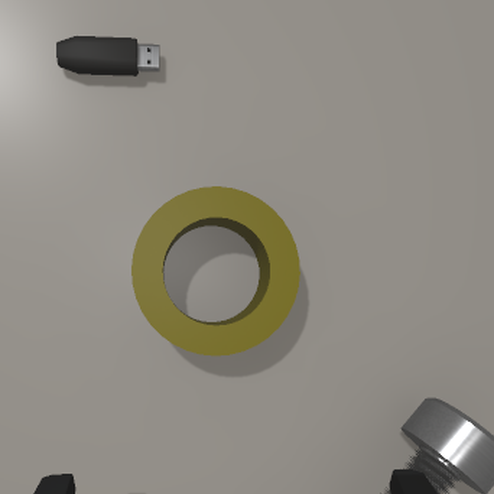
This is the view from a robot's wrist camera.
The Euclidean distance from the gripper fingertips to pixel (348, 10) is 15.5 cm.
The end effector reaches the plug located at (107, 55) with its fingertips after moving 3.6 cm to the left, 8.9 cm up and 8.8 cm forward.
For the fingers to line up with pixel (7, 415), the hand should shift 7.1 cm to the left.
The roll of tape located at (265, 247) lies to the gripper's right.
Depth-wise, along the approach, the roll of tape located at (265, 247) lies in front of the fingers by 5.1 cm.
